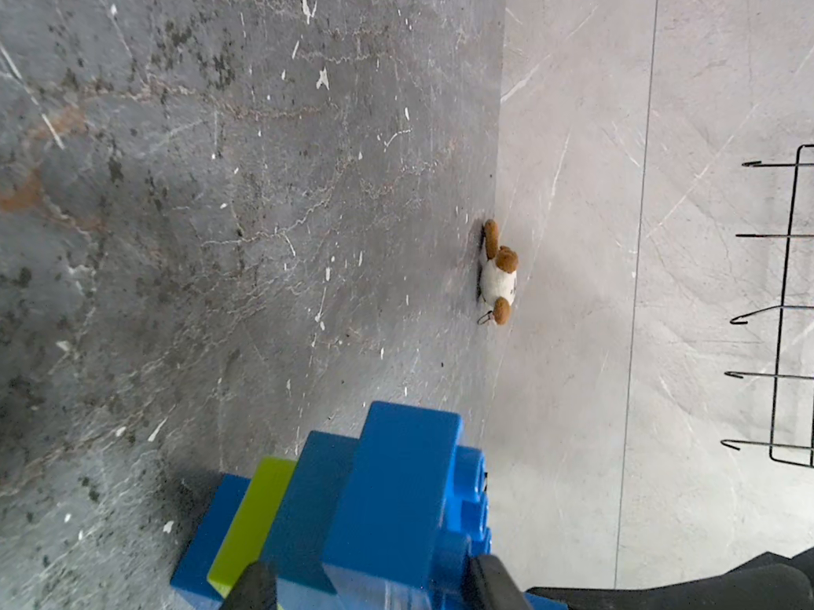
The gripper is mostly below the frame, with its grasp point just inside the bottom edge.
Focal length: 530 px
Q1. hmm, the blue block at (192,586)... left of my hand or right? Answer in a sentence.
A1. It's left for the blue block at (192,586).

